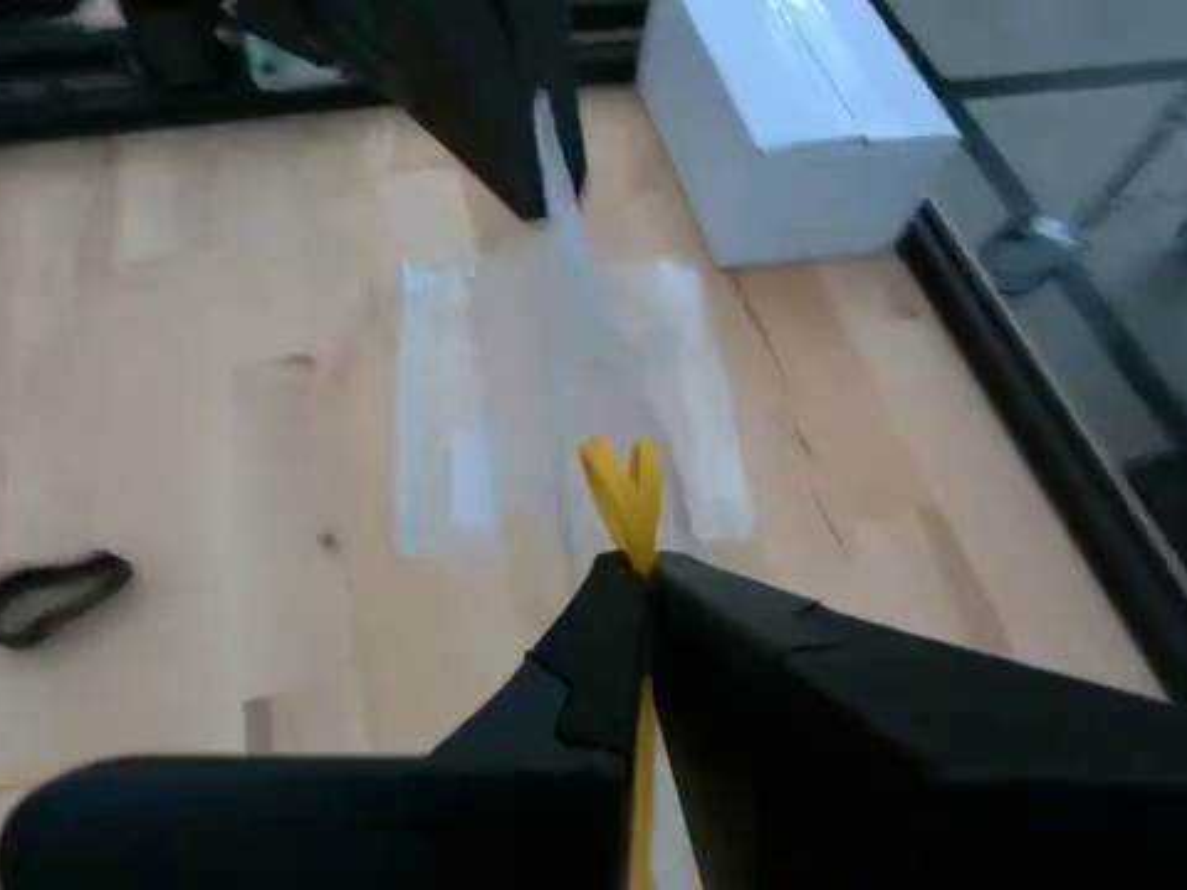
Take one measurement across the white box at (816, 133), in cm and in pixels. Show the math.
Real size ~ 15.6 cm
Opposite edges: (661, 133), (958, 133)
Apparent size = 958 - 661 = 297 px
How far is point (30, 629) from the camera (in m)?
0.30
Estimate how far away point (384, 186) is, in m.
0.44
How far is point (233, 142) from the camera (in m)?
0.45
